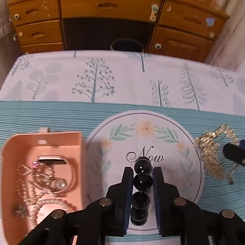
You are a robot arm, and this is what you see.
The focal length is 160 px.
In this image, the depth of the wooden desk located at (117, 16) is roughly 724 millimetres.
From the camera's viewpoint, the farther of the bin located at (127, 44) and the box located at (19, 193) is the bin.
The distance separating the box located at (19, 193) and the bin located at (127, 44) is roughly 924 millimetres.
